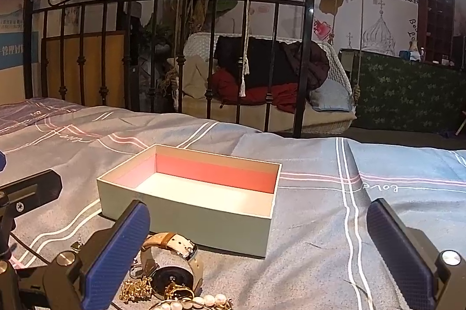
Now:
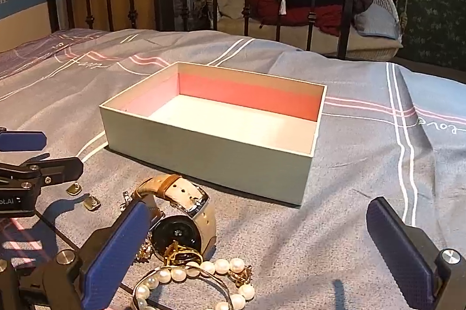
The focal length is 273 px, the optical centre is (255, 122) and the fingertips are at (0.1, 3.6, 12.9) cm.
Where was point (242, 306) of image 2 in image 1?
out of view
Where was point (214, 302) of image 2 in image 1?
out of view
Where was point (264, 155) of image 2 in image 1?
[233, 219]
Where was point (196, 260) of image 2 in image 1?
[189, 296]
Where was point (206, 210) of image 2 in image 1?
[196, 257]
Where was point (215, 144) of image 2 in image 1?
[192, 211]
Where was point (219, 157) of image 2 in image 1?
[196, 222]
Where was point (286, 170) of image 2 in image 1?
[251, 231]
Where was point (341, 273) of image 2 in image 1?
[300, 299]
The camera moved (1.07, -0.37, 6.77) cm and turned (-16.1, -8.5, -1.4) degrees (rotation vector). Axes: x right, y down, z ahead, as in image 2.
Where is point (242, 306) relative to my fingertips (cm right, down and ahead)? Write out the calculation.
In image 1: out of view, so can't triangulate
Depth ≈ 12.6 cm
Right of the camera ≈ -0.7 cm
Down from the camera ≈ 10.3 cm
From the fingertips = (right, down, depth) - fingertips = (-0.7, 10.3, 12.6) - (0.1, 3.6, 12.9) = (-0.8, 6.7, -0.3) cm
Between the fingers? no
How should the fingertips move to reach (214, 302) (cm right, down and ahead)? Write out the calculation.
In image 1: out of view, so can't triangulate
Depth ≈ 13.0 cm
Right of the camera ≈ -2.4 cm
Down from the camera ≈ 10.3 cm
From the fingertips = (right, down, depth) - fingertips = (-2.4, 10.3, 13.0) - (0.1, 3.6, 12.9) = (-2.5, 6.7, 0.1) cm
Between the fingers? no
